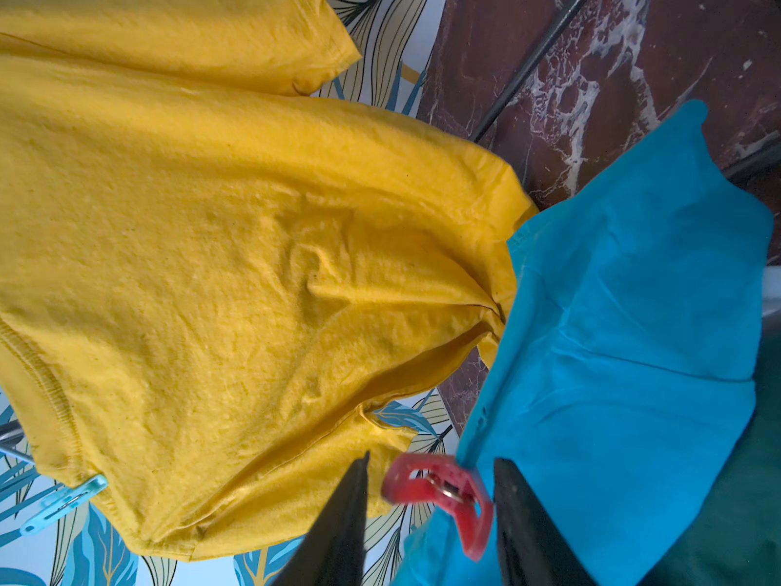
Up or down, going by the wrist camera, to point the end effector at the teal clothespin at (61, 503)? Use a full sentence.
As shown by the wrist cam, the gripper reaches the teal clothespin at (61, 503) in aim by moving down.
Operator question: is the teal clothespin at (61, 503) on the right of the gripper? (yes/no)
No
Along the approach vector, what's the offset from the TCP to the teal clothespin at (61, 503)? Report lengths in inches. Use a full sentence.
To be level with the teal clothespin at (61, 503), the gripper must still advance 4.0 in.
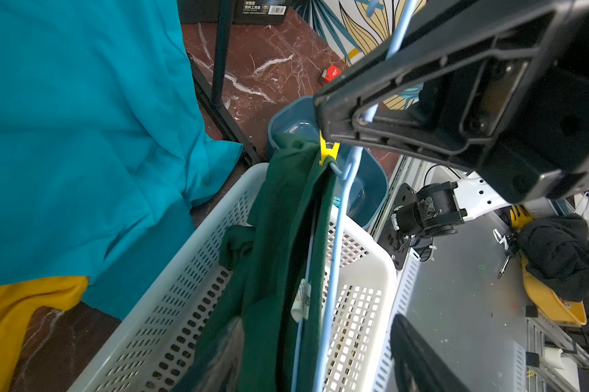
Up or down, going by the wrist camera, to point the end effector at the white basket at (141, 362)? Use a full sentence.
As shown by the wrist cam, the gripper reaches the white basket at (141, 362) in aim by moving down.
Operator question: is the white basket at (141, 362) on the right of the gripper? (yes/no)
No
Along the approach vector, what's the offset from the TCP to the white basket at (141, 362)? Report lengths in inches. Use a full sentence.
To be level with the white basket at (141, 362), the gripper must still advance 3.3 in.
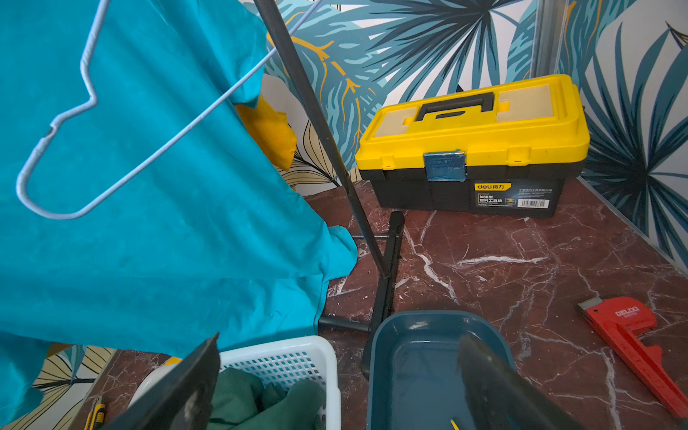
Up or down, going by the wrist camera, to point the end effector at the dark blue tray at (416, 393)? Use a full sentence.
As shown by the wrist cam, the gripper reaches the dark blue tray at (416, 393) in aim by moving down.
Operator question: is the dark blue tray at (416, 393) on the right of the gripper? (yes/no)
Yes
Along the approach vector, what's the offset from the TCP to the dark blue tray at (416, 393)? Report lengths in inches. Use a full sentence.
To be level with the dark blue tray at (416, 393), the gripper must still advance 5.2 in.
